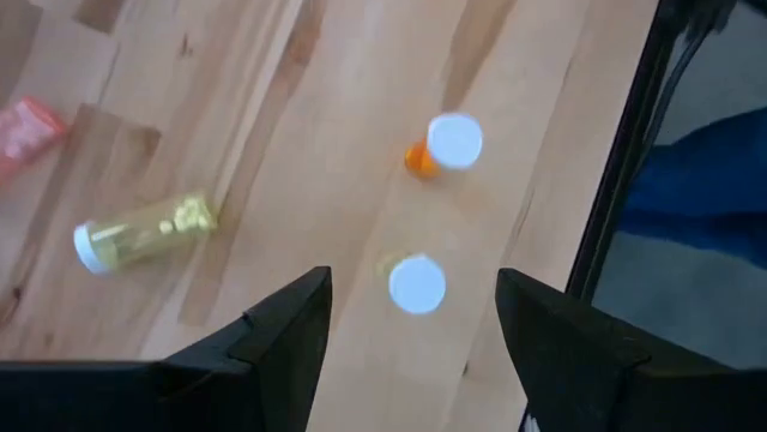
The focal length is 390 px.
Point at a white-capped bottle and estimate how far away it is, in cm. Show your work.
Location: (417, 286)
Endpoints: (388, 283), (446, 283)
Apparent size = 446 - 388 = 58 px
Physical size ≈ 2.8 cm
Depth = focal length * physical size / apparent size = 390 * 2.8 / 58 = 18.8 cm
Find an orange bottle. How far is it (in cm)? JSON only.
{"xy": [450, 143], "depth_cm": 18.8}
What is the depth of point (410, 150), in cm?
24.2
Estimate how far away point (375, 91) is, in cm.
24.6
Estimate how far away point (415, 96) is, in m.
0.25
